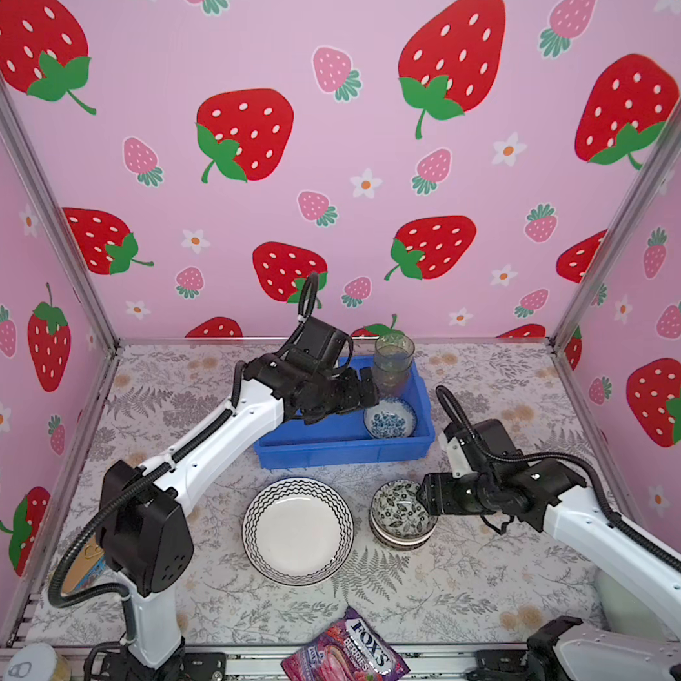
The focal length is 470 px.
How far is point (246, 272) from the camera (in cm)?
112.2
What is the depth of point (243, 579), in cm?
86.2
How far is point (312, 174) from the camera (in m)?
0.94
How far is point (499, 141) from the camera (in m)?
0.90
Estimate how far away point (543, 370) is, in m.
1.19
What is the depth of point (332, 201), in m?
0.99
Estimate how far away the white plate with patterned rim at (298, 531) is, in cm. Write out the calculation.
Physical span: about 20.3 cm
Opposite edges: (258, 570), (337, 492)
Span in the image = sqrt((337 - 258)^2 + (570 - 492)^2) = 111 px
Depth = focal length * physical span / span in the image = 470 * 20.3 / 111 = 86.0 cm
